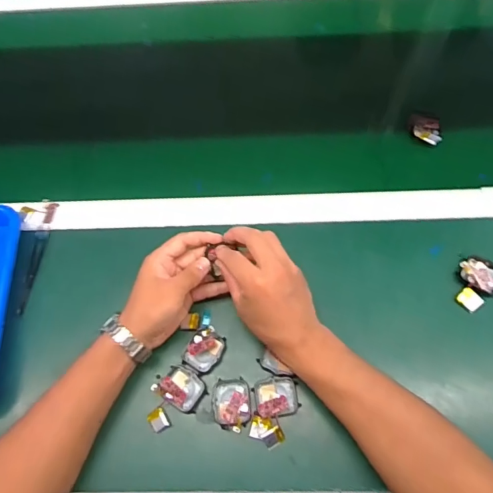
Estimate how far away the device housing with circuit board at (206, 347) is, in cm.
47.9
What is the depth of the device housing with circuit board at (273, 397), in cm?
45.8
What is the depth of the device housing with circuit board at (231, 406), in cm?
45.6
